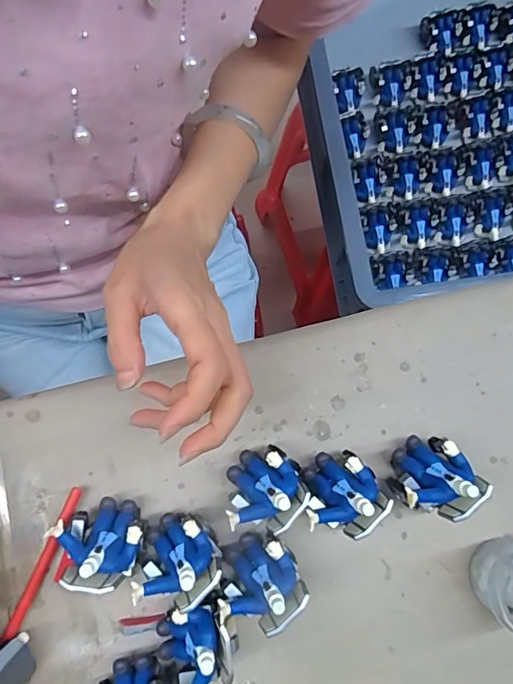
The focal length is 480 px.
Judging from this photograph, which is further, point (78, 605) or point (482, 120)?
point (482, 120)

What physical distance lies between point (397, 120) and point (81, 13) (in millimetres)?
533

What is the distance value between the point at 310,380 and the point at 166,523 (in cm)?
14.1

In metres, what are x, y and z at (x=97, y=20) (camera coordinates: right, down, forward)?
(-0.067, -0.135, 0.200)

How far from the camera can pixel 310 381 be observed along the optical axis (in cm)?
35.4

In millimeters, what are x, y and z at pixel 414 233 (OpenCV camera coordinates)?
(201, -138, 609)

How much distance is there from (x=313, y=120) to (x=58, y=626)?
1.993ft

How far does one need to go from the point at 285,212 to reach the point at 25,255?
31.40 inches

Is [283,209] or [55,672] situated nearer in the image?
[55,672]

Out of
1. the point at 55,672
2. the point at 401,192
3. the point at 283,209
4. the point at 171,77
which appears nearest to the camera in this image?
the point at 171,77

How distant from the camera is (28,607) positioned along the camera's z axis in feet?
1.05

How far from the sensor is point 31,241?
1.024 ft

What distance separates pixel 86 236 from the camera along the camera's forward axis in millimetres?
342

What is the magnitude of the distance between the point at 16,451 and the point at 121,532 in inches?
3.99

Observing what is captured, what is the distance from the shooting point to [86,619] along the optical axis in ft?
1.05

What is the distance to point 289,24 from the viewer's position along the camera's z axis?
30.1 cm

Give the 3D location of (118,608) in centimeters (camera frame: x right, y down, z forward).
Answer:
(-9.4, 18.0, 32.4)

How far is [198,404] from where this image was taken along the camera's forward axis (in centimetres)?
22.7

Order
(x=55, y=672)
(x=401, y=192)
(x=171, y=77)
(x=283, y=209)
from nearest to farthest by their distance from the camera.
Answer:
(x=171, y=77), (x=55, y=672), (x=401, y=192), (x=283, y=209)

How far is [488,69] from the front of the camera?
0.67m

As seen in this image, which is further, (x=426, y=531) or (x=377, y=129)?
(x=377, y=129)

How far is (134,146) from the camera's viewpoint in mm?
264

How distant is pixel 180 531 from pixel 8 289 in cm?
23.5
